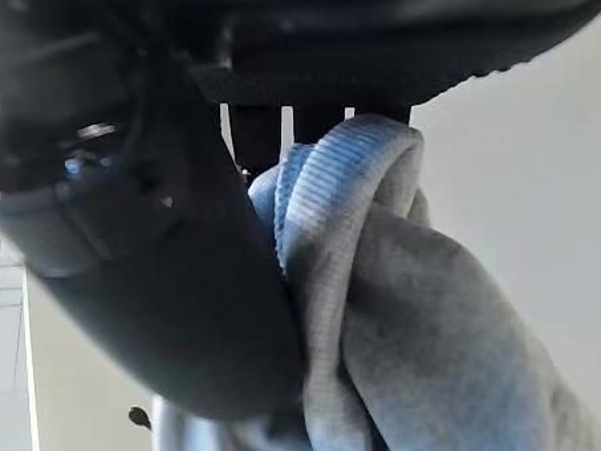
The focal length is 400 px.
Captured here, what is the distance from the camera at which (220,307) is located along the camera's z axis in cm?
6.9

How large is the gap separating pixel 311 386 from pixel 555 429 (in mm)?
45

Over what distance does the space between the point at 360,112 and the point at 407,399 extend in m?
0.060

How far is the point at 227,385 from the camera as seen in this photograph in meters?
0.076

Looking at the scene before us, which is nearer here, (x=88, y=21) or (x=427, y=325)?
(x=88, y=21)

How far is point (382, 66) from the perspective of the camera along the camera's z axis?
6.9 centimetres

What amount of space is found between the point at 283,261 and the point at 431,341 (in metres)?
0.032

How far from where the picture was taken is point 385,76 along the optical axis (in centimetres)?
7.2

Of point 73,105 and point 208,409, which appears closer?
point 73,105

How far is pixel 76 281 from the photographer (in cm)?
6.4

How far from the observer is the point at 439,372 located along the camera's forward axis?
0.075 m

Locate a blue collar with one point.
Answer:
(340, 185)

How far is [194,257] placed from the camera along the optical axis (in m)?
0.064

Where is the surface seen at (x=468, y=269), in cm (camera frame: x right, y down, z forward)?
(3.3, 0.9, 7.9)

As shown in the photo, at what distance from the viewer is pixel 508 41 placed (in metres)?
0.066

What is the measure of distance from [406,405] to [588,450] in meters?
0.034

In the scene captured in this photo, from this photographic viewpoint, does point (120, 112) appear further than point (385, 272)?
No

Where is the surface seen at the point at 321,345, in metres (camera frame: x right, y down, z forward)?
(0.004, 0.023, 0.076)
